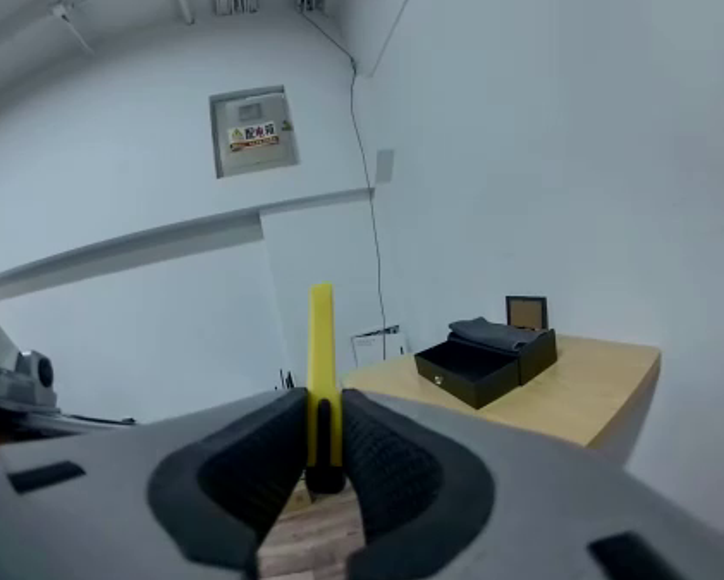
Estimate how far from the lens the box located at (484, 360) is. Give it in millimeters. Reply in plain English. The distance from the camera to the box located at (484, 360) comes out to 617 millimeters.
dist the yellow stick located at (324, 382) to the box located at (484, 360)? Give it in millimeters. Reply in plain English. The vector from the yellow stick located at (324, 382) to the box located at (484, 360) has a length of 609 millimeters.
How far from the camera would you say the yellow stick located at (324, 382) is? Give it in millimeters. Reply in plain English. The yellow stick located at (324, 382) has a depth from the camera of 115 millimeters.
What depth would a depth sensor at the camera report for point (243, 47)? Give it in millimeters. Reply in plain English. The depth at point (243, 47) is 1142 millimeters.
